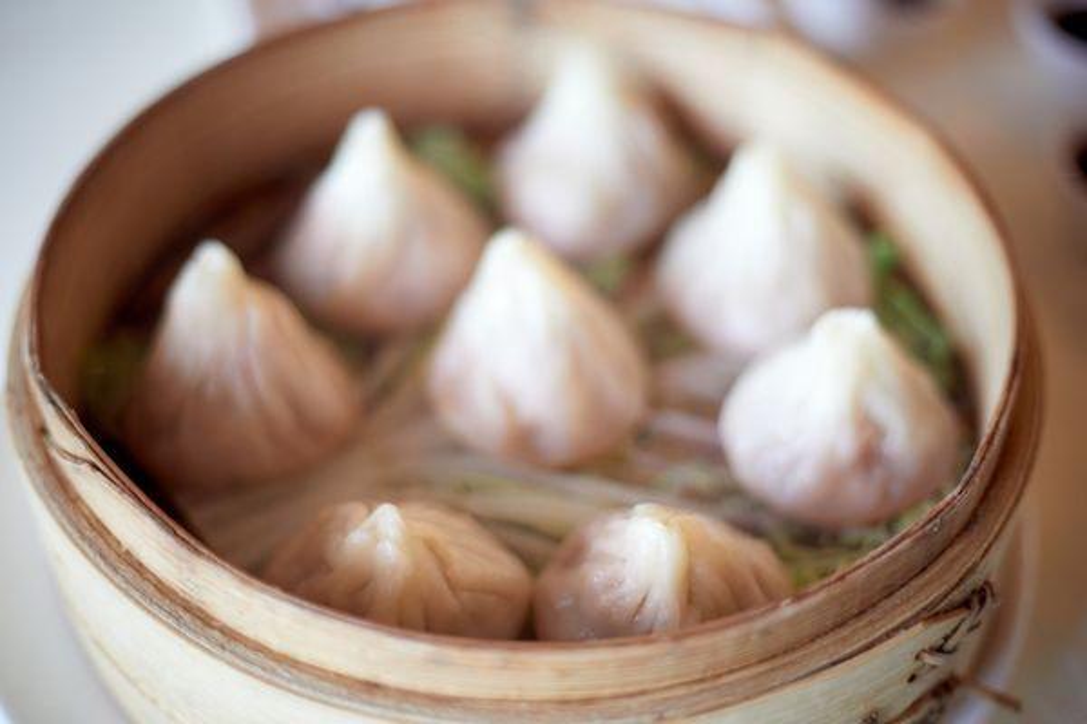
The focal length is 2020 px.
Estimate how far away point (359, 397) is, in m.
0.44
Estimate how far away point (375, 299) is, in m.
0.45
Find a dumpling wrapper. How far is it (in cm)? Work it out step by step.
Position in the image: (406, 569)
Edges: (279, 547), (529, 592)
Size in pixels = sqrt((529 - 279)^2 + (592 - 547)^2) = 254 px
Actual size: about 4.7 cm
Distance = focal length * actual size / size in pixels = 2020 * 4.7 / 254 = 37.4 cm
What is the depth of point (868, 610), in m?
0.35
